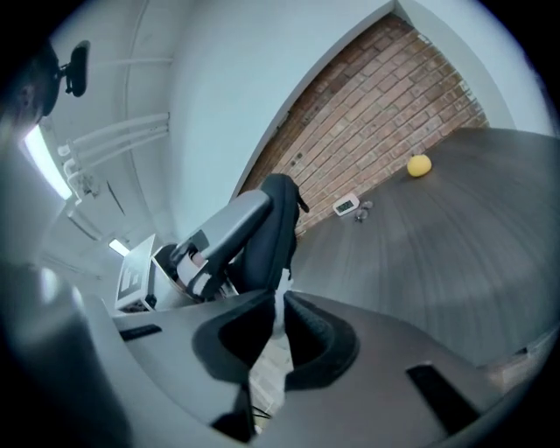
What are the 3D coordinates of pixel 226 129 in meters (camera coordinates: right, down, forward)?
(-0.404, -0.684, 0.783)

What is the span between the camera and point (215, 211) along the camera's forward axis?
141.5cm

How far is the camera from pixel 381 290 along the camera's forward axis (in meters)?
0.216

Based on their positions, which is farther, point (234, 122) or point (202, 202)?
point (202, 202)

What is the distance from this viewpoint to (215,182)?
114.3 centimetres

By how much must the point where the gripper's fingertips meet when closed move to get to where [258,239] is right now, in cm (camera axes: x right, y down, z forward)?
(-1.3, -4.1, 0.4)

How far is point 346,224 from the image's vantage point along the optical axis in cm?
59.3

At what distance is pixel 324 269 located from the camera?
448 mm

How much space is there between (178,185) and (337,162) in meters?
2.147

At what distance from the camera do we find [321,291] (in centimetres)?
35.8

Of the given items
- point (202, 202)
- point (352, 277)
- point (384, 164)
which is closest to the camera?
point (352, 277)

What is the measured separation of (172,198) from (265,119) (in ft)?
8.138

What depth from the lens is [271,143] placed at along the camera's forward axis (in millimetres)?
825

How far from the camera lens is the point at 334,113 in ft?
1.821

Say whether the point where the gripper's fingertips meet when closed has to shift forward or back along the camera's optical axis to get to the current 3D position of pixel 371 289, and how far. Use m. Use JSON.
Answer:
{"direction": "forward", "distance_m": 0.134}

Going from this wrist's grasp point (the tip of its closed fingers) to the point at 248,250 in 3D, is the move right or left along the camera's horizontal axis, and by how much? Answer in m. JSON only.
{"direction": "left", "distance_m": 0.022}

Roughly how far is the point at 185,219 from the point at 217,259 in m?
2.807

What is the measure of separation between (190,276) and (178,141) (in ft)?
5.977

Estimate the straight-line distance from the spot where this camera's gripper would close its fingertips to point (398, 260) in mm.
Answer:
297

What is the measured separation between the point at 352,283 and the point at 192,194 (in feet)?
6.349

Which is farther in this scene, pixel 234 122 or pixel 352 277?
pixel 234 122

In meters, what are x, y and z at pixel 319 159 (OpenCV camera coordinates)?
(0.227, -0.398, 0.737)

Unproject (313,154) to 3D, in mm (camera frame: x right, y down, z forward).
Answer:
(191, -433, 738)

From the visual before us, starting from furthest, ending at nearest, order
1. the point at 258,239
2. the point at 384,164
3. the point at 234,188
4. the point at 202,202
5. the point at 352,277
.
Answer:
the point at 202,202 > the point at 234,188 > the point at 384,164 > the point at 352,277 > the point at 258,239

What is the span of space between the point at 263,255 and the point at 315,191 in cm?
83.0

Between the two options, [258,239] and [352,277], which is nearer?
[258,239]

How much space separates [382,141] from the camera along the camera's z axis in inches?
20.09
